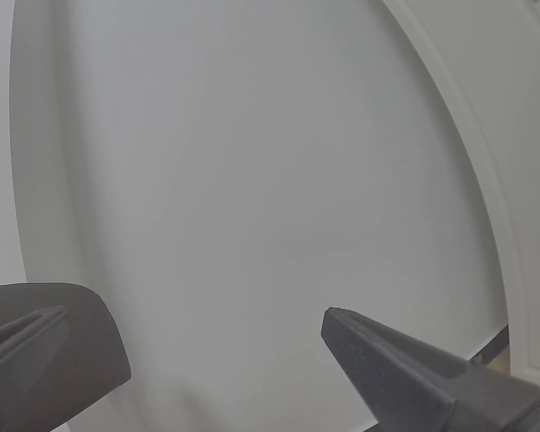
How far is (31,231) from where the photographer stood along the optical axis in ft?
1.290

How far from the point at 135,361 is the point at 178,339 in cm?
13.0

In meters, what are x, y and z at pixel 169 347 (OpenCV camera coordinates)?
(-0.237, 0.346, 0.660)

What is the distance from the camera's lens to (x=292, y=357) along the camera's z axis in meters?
0.742

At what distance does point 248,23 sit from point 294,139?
0.447 meters

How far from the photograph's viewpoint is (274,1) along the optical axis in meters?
0.861

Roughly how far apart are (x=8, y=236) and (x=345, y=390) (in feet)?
3.011

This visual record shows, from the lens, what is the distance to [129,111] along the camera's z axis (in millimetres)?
688

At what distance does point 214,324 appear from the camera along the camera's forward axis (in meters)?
0.697

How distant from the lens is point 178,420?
0.644 meters

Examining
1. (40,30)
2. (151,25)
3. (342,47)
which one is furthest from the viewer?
(342,47)

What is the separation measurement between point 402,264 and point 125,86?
0.997 meters

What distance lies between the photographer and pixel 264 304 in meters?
0.736

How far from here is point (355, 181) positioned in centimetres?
84.4

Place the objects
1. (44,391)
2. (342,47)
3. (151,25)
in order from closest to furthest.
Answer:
(44,391), (151,25), (342,47)

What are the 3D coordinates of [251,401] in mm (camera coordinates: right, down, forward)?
(-24, 502, 702)

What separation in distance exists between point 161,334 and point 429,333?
2.679 ft

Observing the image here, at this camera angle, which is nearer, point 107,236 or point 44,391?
point 44,391

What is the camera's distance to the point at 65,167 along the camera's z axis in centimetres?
62.1

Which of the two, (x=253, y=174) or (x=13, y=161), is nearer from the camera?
(x=13, y=161)

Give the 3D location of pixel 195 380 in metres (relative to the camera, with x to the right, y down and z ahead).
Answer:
(-0.170, 0.435, 0.669)

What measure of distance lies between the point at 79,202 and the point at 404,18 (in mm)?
1072
